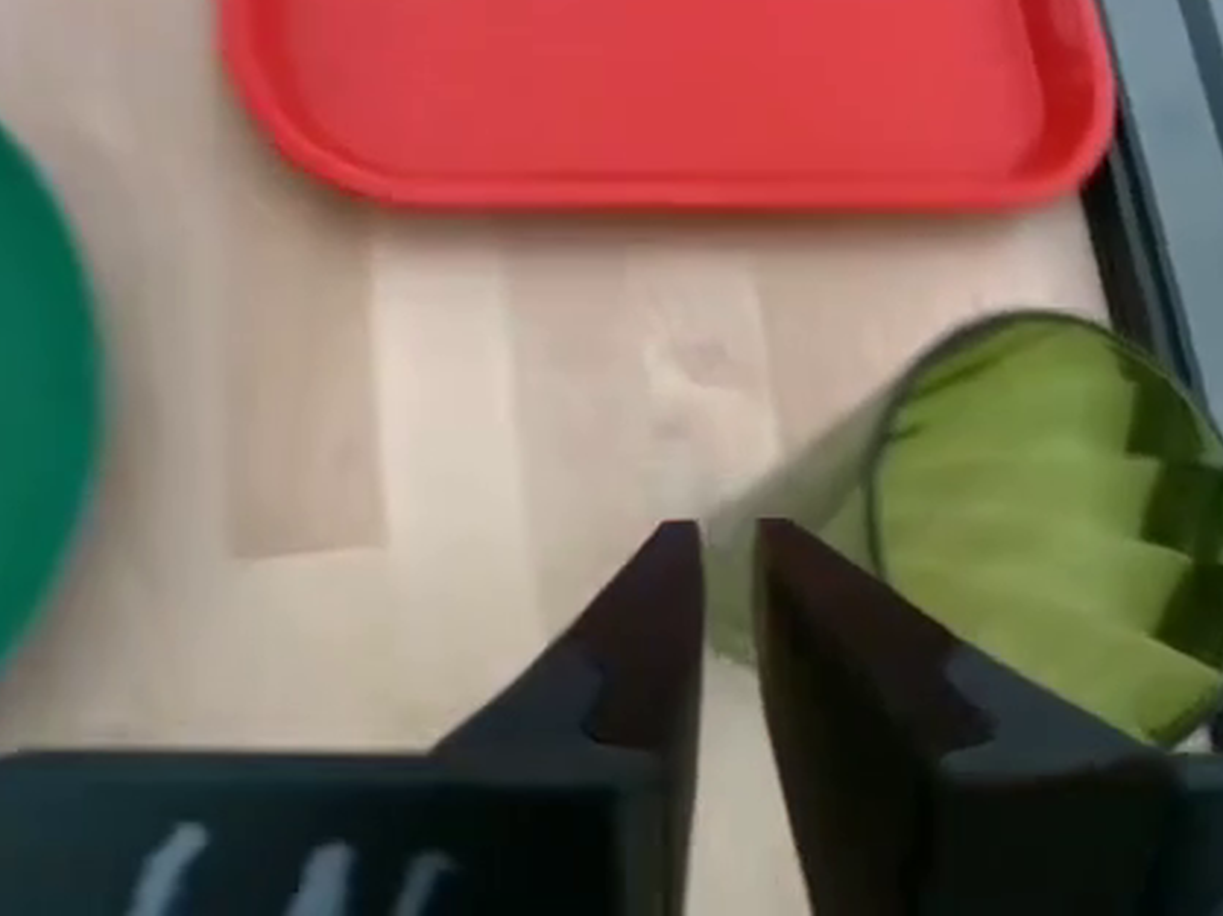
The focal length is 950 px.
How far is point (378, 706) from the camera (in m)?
0.283
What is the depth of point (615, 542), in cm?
31.4
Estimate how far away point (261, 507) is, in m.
0.290
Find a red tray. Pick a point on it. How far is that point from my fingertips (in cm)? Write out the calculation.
Where the fingertips would meet: at (723, 553), depth ≈ 10.9 cm
Red tray: at (765, 36), depth ≈ 37.9 cm
Forward = object depth - fingertip depth = 37.9 - 10.9 = 27.0 cm
Right of the fingertips ≈ 4.3 cm
Down from the fingertips ≈ -16.1 cm
Total distance = sqrt(forward^2 + right^2 + down^2) = sqrt(27.0^2 + 4.3^2 + (-16.1)^2) = 31.7 cm
